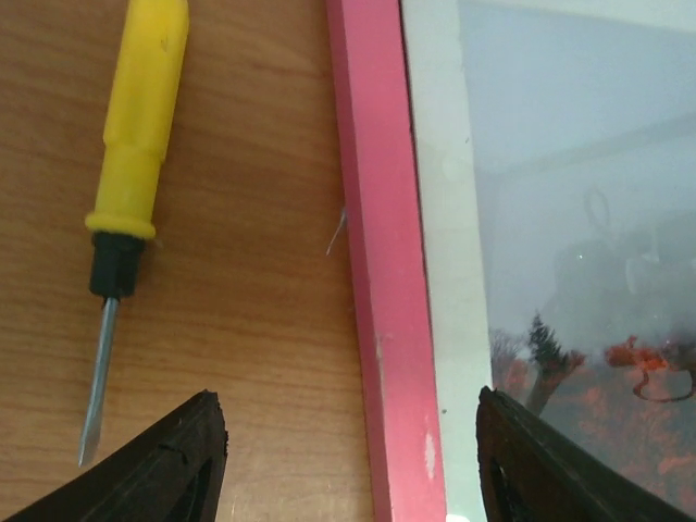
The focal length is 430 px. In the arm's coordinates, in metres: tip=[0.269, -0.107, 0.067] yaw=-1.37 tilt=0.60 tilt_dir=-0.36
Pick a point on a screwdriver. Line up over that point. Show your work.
Screwdriver: pixel (156, 27)
Spot straight below the gripper: (292, 371)
Error right in the picture: about -0.046 m
Error up in the picture: about 0.108 m
Picture right, in the arm's axes = (cos(yaw), sin(yaw)) = (cos(-1.37), sin(-1.37)) = (0.199, -0.980)
Picture up, in the arm's axes = (-sin(yaw), cos(yaw)) = (0.980, 0.199)
Move = error right * picture right + error up * picture up = -0.046 * (0.199, -0.980) + 0.108 * (0.980, 0.199) = (0.097, 0.067) m
New position = tip + move = (0.269, -0.107) + (0.097, 0.067) = (0.366, -0.040) m
Length of the move = sqrt(0.097^2 + 0.067^2) = 0.118 m
Lined up to begin with (within 0.02 m)? 0.118 >= 0.02, so no
